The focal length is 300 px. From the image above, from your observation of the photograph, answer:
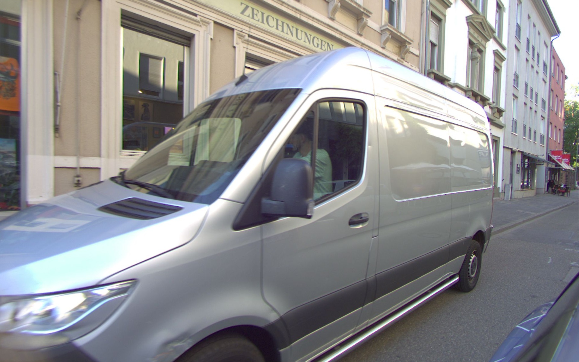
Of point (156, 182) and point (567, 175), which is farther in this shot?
point (567, 175)

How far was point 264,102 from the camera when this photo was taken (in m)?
1.84

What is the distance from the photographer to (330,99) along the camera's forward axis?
6.62ft

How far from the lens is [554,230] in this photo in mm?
8913

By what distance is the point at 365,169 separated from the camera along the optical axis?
2.26 meters

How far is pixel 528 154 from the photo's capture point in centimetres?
2183

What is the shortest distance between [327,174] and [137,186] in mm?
1446

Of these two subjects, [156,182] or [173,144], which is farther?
[173,144]

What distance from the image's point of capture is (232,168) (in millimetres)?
1642

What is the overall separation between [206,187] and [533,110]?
28616 mm

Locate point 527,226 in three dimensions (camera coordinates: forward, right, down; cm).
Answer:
(962, 778, 152)

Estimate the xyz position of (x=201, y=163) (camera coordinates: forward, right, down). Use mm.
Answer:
(1763, -496, -78)

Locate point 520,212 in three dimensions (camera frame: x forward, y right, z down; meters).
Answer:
(12.48, 9.81, 1.39)

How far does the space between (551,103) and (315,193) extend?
3422 centimetres

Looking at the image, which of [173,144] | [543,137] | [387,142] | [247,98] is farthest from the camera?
[543,137]

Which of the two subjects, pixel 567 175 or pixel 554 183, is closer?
pixel 554 183

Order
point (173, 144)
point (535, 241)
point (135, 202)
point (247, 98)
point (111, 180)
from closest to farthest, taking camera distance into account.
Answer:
point (135, 202) → point (247, 98) → point (111, 180) → point (173, 144) → point (535, 241)

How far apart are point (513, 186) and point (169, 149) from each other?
2099cm

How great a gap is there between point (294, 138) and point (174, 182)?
0.75m

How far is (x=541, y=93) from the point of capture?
77.6ft

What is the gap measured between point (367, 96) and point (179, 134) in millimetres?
1938

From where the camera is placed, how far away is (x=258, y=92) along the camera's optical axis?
6.87ft

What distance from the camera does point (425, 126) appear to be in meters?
2.94
